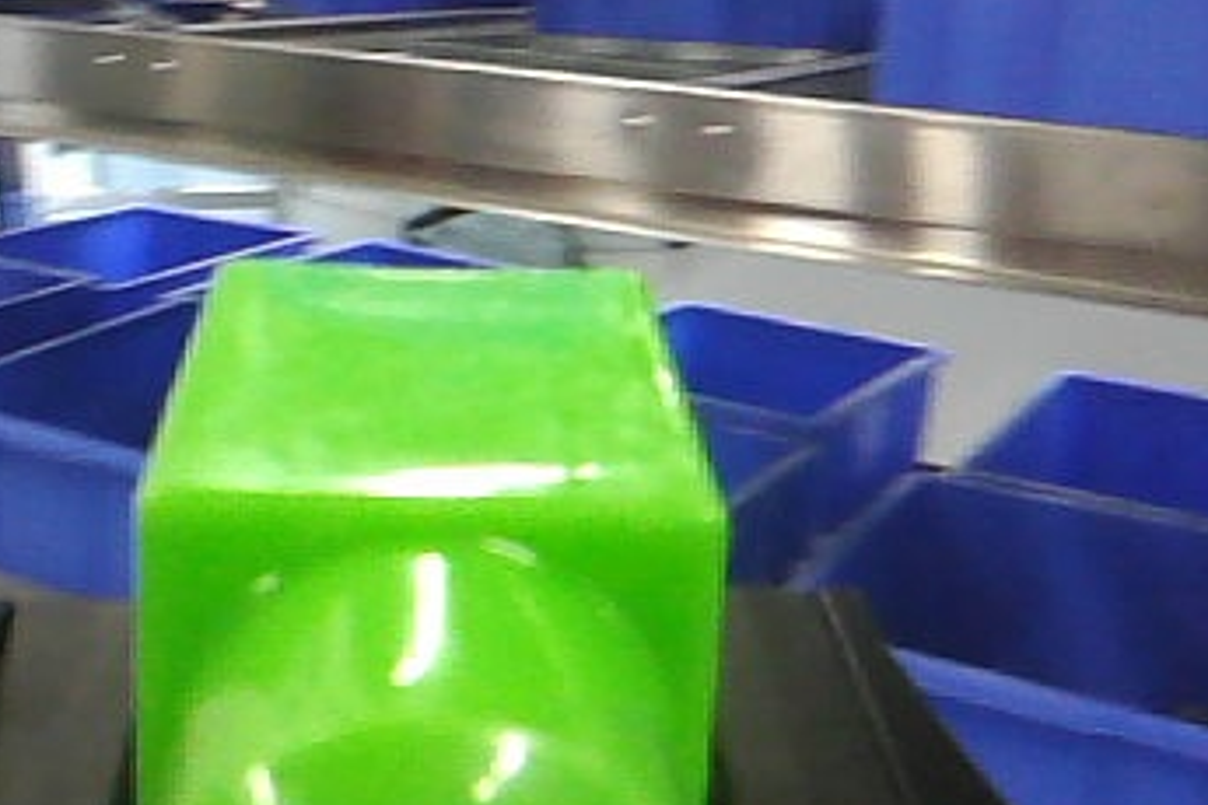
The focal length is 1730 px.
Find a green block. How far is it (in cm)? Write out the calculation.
Position in the image: (414, 509)
Opposite edges: (135, 694), (716, 703)
Span in pixels = √((716 - 135)² + (703 - 694)²) = 581 px
True span ≈ 3.2 cm
Distance from the camera = focal length × true span / span in pixels = 1730 × 3.2 / 581 = 9.5 cm
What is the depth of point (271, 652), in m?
0.09
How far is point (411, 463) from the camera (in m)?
0.10
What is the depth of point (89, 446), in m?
1.63
